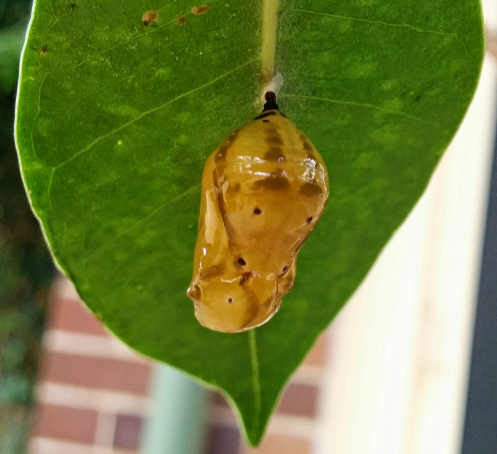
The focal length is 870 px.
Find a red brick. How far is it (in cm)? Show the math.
Location: (96, 372)
Opposite edges: (42, 365), (149, 378)
Size in the image = √((149 − 42)² + (378 − 365)²) = 108 px
Real size ≈ 19.0 cm
Depth = focal length × real size / size in the image = 870 × 19.0 / 108 = 153.1 cm
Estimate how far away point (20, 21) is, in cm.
122.9
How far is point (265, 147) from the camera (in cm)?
56.1
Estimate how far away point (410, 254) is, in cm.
130.0
